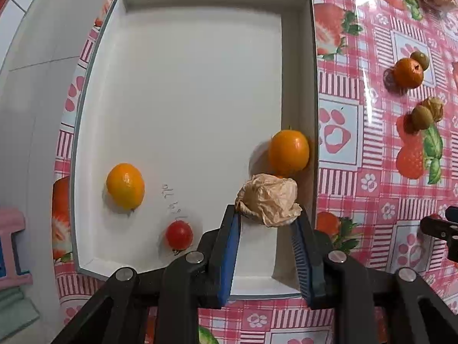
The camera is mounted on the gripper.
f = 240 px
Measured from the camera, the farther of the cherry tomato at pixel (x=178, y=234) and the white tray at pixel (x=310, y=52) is the white tray.
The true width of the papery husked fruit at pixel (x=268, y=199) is 1.2 inches.
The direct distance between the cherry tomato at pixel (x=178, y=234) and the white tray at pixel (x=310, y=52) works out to 7.8 inches.
